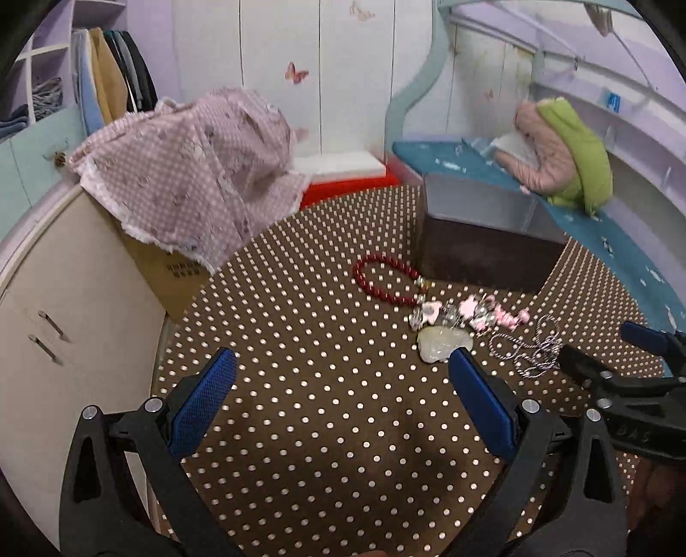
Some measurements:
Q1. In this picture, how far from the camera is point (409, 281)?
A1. 237 mm.

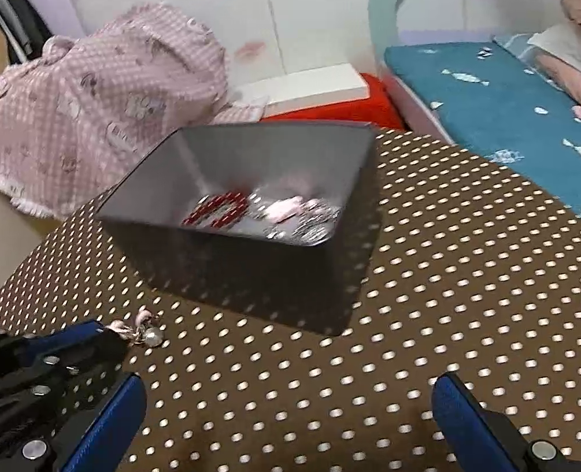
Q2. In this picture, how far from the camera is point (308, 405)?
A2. 152 mm.

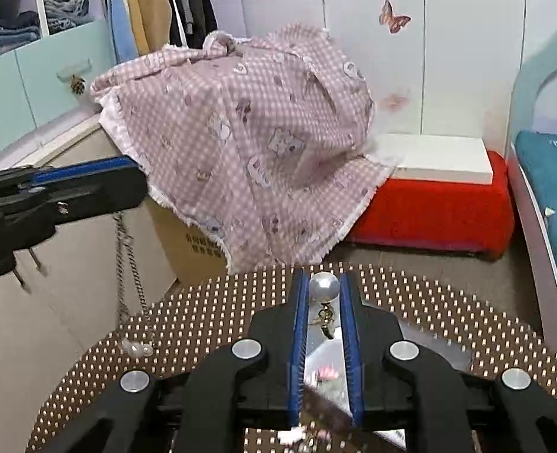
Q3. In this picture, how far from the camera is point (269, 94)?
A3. 893 mm.

